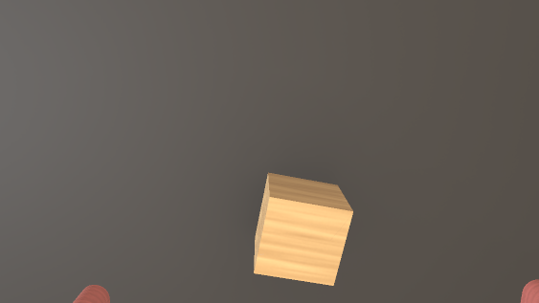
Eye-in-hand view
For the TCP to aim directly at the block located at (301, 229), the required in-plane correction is 0.2 centimetres to the left and 0.8 centimetres up.
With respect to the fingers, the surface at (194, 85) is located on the left.
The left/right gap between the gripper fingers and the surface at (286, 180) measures 0.6 centimetres to the left.
